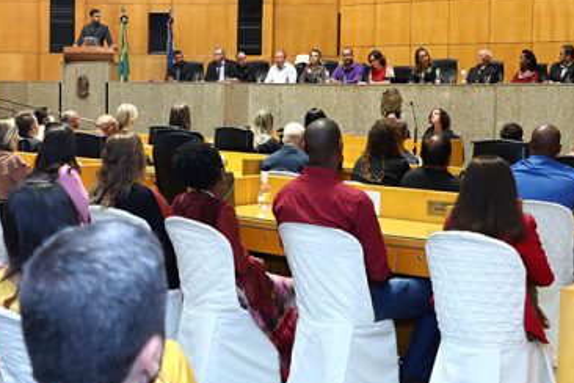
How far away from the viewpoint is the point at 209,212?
4.65m

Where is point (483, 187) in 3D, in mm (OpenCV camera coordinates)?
(793, -19, 4187)

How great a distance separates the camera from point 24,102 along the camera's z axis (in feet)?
51.6

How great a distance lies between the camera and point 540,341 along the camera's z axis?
4.33 m

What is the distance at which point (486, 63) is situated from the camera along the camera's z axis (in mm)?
12742

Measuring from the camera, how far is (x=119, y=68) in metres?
15.0

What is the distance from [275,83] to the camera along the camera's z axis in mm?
13111

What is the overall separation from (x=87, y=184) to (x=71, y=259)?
6277 millimetres

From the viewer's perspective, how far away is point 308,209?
15.0 feet

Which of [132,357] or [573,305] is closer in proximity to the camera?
[132,357]

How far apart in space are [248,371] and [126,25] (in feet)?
41.8

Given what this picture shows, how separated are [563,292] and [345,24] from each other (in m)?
14.1

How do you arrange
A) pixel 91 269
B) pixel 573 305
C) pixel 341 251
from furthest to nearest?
pixel 341 251 → pixel 573 305 → pixel 91 269

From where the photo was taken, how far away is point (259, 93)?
43.2ft

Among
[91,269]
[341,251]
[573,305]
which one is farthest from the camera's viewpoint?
[341,251]

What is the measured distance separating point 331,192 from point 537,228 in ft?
3.30

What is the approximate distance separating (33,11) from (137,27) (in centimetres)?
182

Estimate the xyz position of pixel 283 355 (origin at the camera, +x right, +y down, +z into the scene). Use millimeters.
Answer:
(-24, 818, 5126)

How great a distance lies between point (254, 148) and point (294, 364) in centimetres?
467

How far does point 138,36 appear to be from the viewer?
58.0 feet

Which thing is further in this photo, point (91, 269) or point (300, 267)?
point (300, 267)

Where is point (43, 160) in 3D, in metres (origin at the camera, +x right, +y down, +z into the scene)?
(-1.31, -0.16, 5.37)

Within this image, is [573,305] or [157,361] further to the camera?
[573,305]
